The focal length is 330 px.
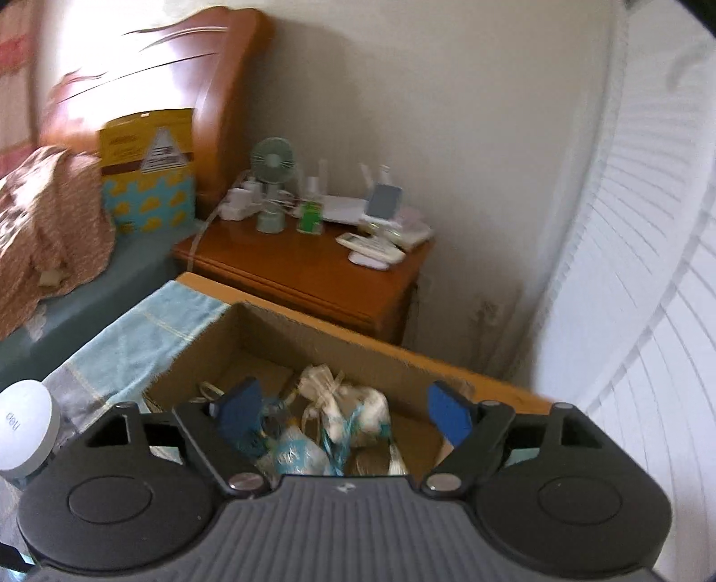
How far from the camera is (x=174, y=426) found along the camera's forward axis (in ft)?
0.239

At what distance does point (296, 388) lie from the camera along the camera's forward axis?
11.72 inches

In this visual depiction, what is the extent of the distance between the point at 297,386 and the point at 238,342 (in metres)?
0.077

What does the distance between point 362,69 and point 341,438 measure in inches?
31.83

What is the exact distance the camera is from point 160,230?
736mm

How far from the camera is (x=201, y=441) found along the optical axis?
0.065m

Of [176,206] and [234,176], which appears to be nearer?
[176,206]

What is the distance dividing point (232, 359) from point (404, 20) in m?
0.809

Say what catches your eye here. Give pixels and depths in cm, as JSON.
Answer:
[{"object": "wooden nightstand", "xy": [312, 273], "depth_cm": 60.8}, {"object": "open cardboard box", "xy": [312, 331], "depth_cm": 29.0}, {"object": "cream pouch", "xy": [344, 404], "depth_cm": 26.6}, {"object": "tassel", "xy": [395, 459], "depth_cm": 24.0}]

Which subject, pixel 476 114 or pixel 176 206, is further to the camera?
pixel 176 206

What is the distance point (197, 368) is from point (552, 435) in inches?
10.78

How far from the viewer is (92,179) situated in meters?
0.591

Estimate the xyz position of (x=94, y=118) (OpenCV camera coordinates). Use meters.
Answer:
(-1.076, -0.738, 0.925)

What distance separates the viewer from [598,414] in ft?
0.902

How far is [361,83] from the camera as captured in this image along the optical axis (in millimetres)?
722

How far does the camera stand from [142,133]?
0.603 metres

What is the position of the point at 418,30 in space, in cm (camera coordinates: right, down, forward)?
(14.7, -61.6, 60.7)

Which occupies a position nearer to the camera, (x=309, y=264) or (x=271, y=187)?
(x=309, y=264)
